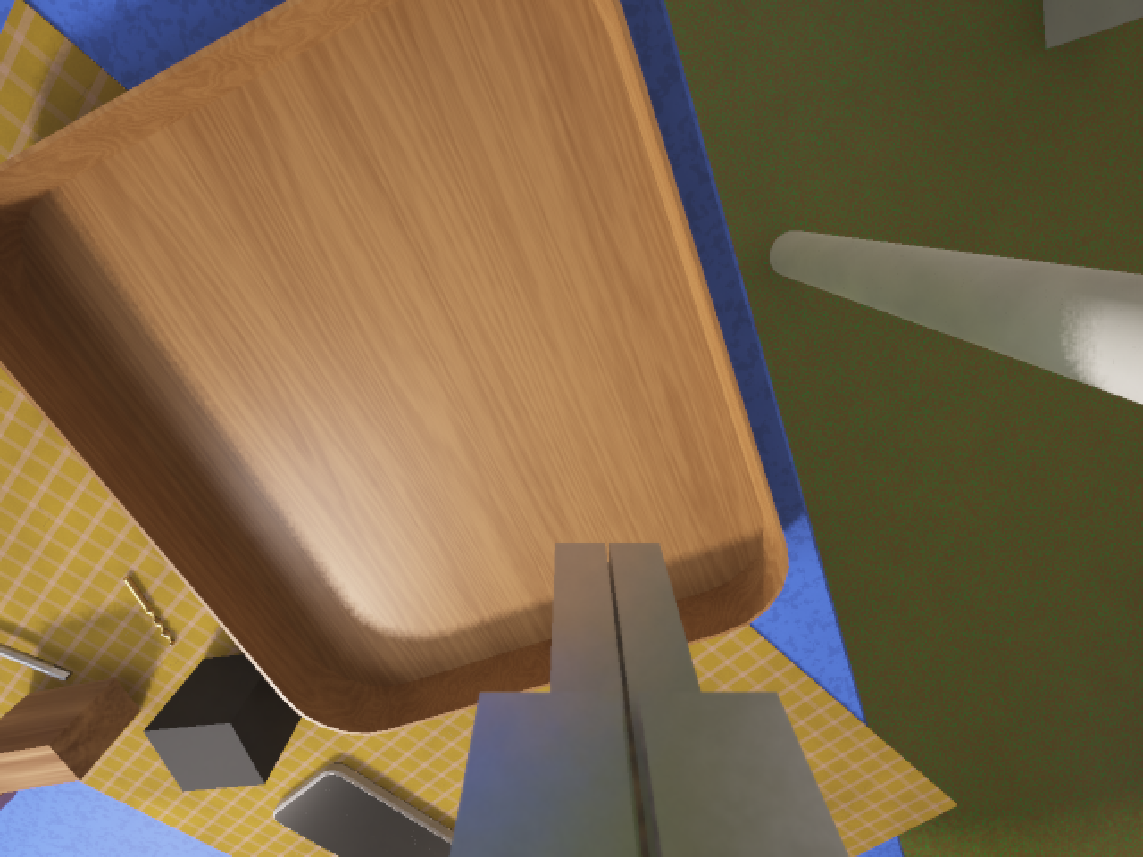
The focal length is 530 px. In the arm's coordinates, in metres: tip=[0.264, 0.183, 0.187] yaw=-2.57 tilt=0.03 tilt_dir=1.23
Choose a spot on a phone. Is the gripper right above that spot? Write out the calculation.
Phone: at (359, 818)
Going straight down, the gripper lands at: (594, 401)
Gap right in the image ~ -0.155 m
Gap up in the image ~ -0.309 m
Image right, in the arm's axes = (cos(yaw), sin(yaw)) = (cos(-2.57), sin(-2.57)) = (-0.841, -0.541)
Image up, in the arm's axes = (-sin(yaw), cos(yaw)) = (0.541, -0.841)
Move = gap right * image right + gap up * image up = -0.155 * (-0.841, -0.541) + (-0.309) * (0.541, -0.841) = (-0.037, 0.344) m
Goal = tip + move = (0.264, 0.183) + (-0.037, 0.344) = (0.227, 0.527) m
Distance to move = sqrt((-0.037)**2 + 0.344**2) = 0.346 m
Lined up (within 0.02 m)? 0.346 >= 0.02, so no
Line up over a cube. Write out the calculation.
Cube: at (222, 727)
Going straight down, the gripper lands at: (594, 401)
Gap right in the image ~ -0.191 m
Gap up in the image ~ -0.168 m
Image right, in the arm's axes = (cos(yaw), sin(yaw)) = (cos(-2.57), sin(-2.57)) = (-0.841, -0.541)
Image up, in the arm's axes = (-sin(yaw), cos(yaw)) = (0.541, -0.841)
Move = gap right * image right + gap up * image up = -0.191 * (-0.841, -0.541) + (-0.168) * (0.541, -0.841) = (0.070, 0.245) m
Goal = tip + move = (0.264, 0.183) + (0.070, 0.245) = (0.334, 0.428) m
Distance to move = sqrt(0.070**2 + 0.245**2) = 0.255 m
Lined up to begin with (within 0.02 m)? 0.255 >= 0.02, so no
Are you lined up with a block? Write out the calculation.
Block: at (61, 732)
Going straight down, the gripper lands at: (594, 401)
Gap right in the image ~ -0.295 m
Gap up in the image ~ -0.190 m
Image right, in the arm's axes = (cos(yaw), sin(yaw)) = (cos(-2.57), sin(-2.57)) = (-0.841, -0.541)
Image up, in the arm's axes = (-sin(yaw), cos(yaw)) = (0.541, -0.841)
Move = gap right * image right + gap up * image up = -0.295 * (-0.841, -0.541) + (-0.190) * (0.541, -0.841) = (0.145, 0.319) m
Goal = tip + move = (0.264, 0.183) + (0.145, 0.319) = (0.409, 0.502) m
Distance to move = sqrt(0.145**2 + 0.319**2) = 0.350 m
Lined up (within 0.02 m)? 0.350 >= 0.02, so no
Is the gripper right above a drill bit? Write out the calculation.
Drill bit: at (147, 607)
Going straight down, the gripper lands at: (594, 401)
Gap right in the image ~ -0.255 m
Gap up in the image ~ -0.131 m
Image right, in the arm's axes = (cos(yaw), sin(yaw)) = (cos(-2.57), sin(-2.57)) = (-0.841, -0.541)
Image up, in the arm's axes = (-sin(yaw), cos(yaw)) = (0.541, -0.841)
Move = gap right * image right + gap up * image up = -0.255 * (-0.841, -0.541) + (-0.131) * (0.541, -0.841) = (0.144, 0.248) m
Goal = tip + move = (0.264, 0.183) + (0.144, 0.248) = (0.408, 0.431) m
Distance to move = sqrt(0.144**2 + 0.248**2) = 0.287 m
Lined up (within 0.02 m)? 0.287 >= 0.02, so no
